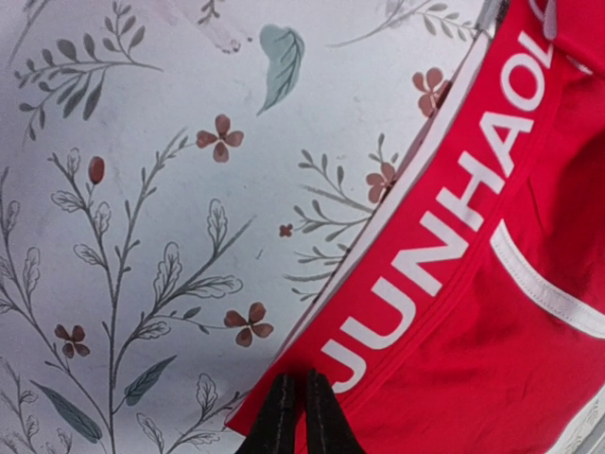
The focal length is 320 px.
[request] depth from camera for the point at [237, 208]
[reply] 8.8 cm
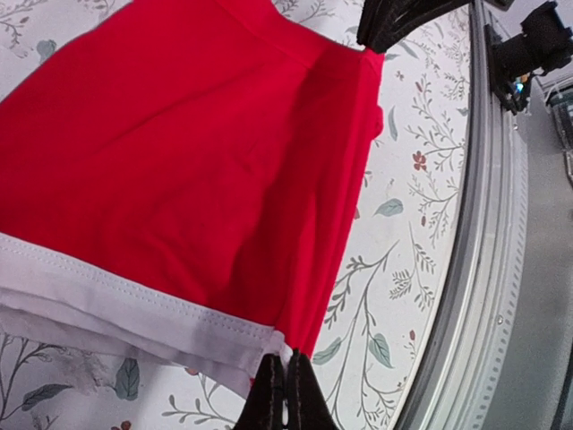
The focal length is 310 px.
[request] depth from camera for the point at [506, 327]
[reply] 26.2 cm
